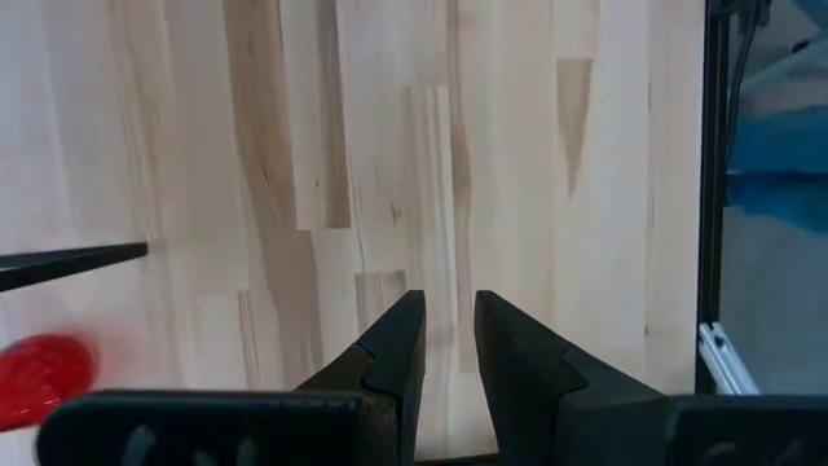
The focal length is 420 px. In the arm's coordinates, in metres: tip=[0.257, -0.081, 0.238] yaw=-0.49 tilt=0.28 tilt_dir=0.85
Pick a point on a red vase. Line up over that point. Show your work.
Red vase: at (49, 361)
Spot straight below the gripper: (410, 238)
Gap right in the image ≈ -0.283 m
Gap up in the image ≈ -0.093 m
Image right, in the arm's axes = (cos(yaw), sin(yaw)) = (cos(-0.49), sin(-0.49)) = (0.882, -0.471)
Image up, in the arm's axes = (-sin(yaw), cos(yaw)) = (0.471, 0.882)
Move = gap right * image right + gap up * image up = -0.283 * (0.882, -0.471) + (-0.093) * (0.471, 0.882) = (-0.293, 0.051) m
New position = tip + move = (0.257, -0.081) + (-0.293, 0.051) = (-0.036, -0.030) m
Length of the move = sqrt((-0.293)^2 + 0.051^2) = 0.297 m
Lined up to begin with (within 0.02 m)? 0.297 >= 0.02, so no
